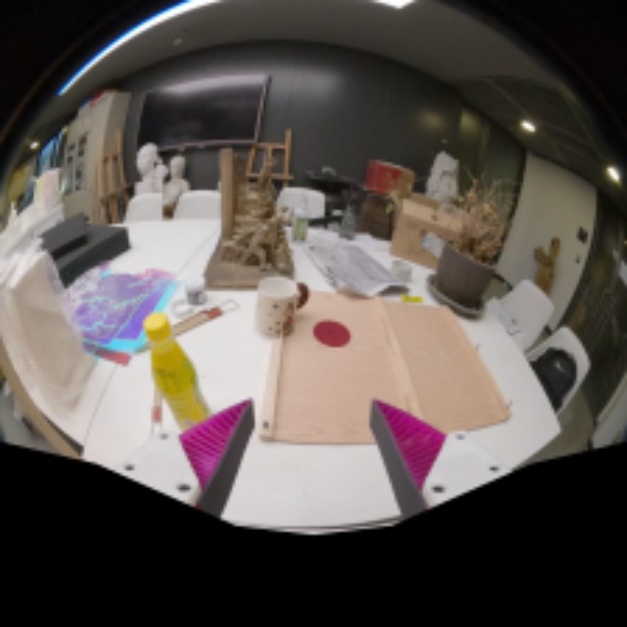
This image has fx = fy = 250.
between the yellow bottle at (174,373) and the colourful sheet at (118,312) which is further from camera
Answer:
The colourful sheet, I'd say.
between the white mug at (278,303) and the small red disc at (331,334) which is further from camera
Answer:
The small red disc, I'd say.
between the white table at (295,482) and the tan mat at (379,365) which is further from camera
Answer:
The tan mat, I'd say.
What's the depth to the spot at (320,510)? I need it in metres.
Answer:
The depth is 0.265 m.
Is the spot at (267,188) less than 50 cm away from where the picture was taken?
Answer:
no
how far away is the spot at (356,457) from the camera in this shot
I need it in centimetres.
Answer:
It's roughly 34.6 cm from the lens.
